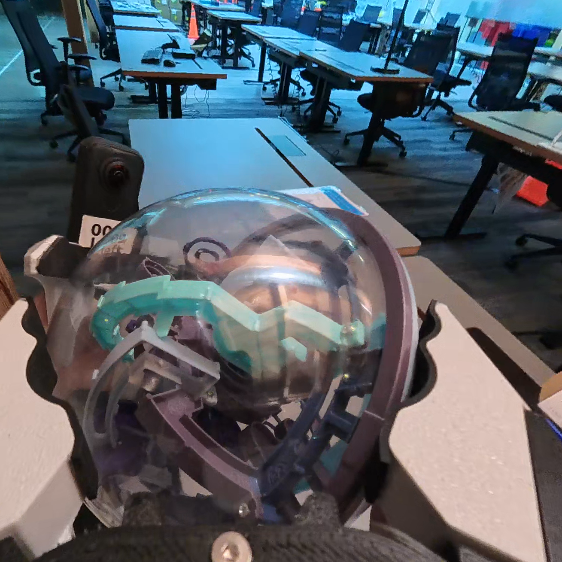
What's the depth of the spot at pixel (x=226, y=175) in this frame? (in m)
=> 1.257
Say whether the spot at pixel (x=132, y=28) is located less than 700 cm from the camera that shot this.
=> Yes
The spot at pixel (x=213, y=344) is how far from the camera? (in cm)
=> 10.7
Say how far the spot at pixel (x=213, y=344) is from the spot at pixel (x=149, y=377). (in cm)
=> 2.4
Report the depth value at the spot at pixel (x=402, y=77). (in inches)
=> 125.5
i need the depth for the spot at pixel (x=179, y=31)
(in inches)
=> 173.6
